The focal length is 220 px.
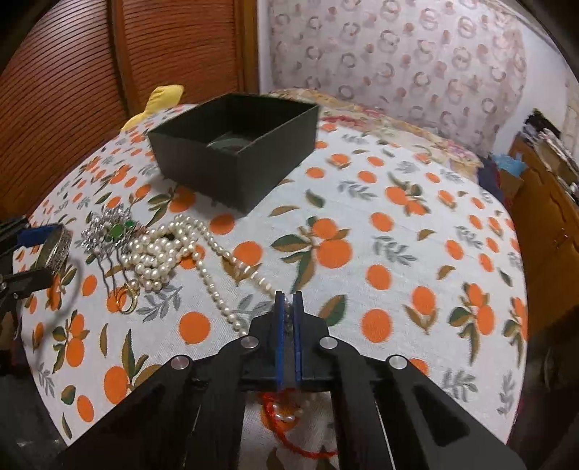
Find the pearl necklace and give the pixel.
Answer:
[202,269]

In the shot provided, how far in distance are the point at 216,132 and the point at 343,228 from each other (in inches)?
8.12

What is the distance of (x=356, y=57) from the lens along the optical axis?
1.330m

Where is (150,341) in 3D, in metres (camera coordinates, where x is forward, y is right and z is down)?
(0.112, -0.088, 0.062)

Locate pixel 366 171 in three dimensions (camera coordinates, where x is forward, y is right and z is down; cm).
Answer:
(21.7, 8.2, -7.6)

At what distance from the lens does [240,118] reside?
25.0 cm

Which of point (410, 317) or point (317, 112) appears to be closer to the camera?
point (410, 317)

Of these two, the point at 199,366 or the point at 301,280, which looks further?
the point at 301,280

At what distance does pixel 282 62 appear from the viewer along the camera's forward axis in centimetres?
164.3

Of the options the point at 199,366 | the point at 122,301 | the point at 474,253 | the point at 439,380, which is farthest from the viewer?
the point at 474,253

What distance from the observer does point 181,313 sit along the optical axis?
0.125 metres

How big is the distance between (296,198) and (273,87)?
235.2 centimetres

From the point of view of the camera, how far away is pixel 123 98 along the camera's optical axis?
1.835 ft

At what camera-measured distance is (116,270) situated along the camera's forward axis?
5.60 inches

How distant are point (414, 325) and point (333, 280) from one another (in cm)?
6.3

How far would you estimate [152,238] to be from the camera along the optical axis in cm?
14.5

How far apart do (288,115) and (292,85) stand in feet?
6.993

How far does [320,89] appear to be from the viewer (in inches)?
67.84
